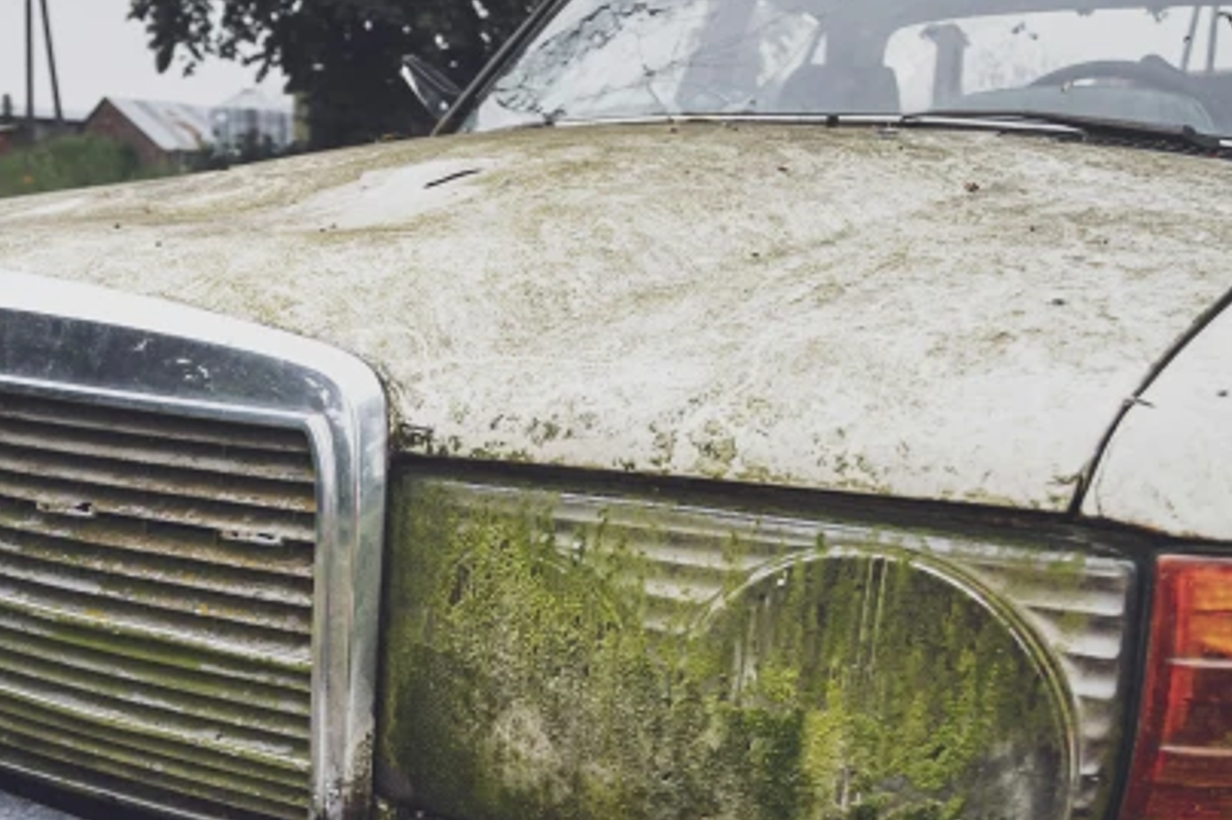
Seen from the camera, the headlight lens at [763, 699] lies at a depth of seven hundred ninety-five millimetres.
The distance between the lens and the amber indicator lens at [1218, 763] is seven hundred twenty-six millimetres.
